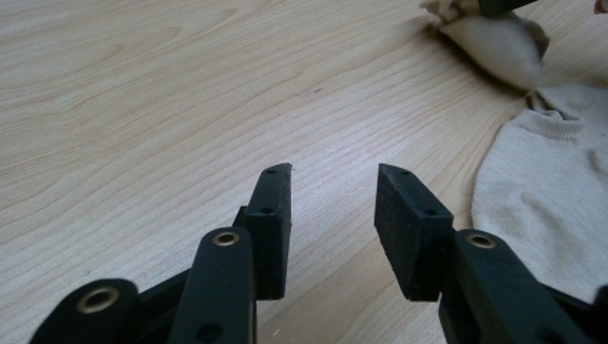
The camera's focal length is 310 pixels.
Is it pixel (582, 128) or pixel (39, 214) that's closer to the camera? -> pixel (39, 214)
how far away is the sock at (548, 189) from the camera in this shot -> roughly 17.4 centimetres
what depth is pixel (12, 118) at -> roughly 18.1 centimetres
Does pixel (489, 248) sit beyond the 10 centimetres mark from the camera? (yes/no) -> no
